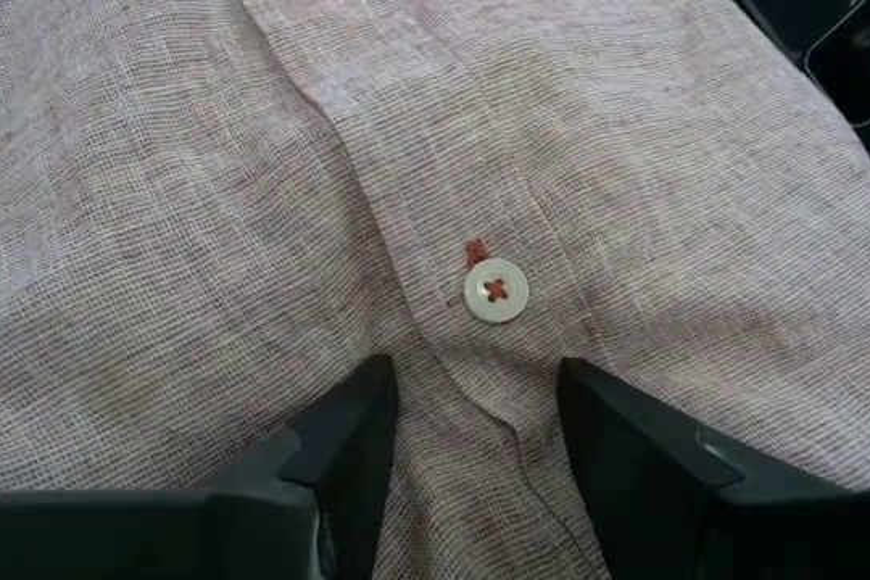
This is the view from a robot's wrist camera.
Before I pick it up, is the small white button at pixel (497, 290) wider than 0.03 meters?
No

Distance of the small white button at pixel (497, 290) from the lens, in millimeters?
Approx. 105 millimeters

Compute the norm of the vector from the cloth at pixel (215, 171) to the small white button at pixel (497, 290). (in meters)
Approx. 0.065 meters

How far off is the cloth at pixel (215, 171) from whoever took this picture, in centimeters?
Approx. 11.2 centimeters

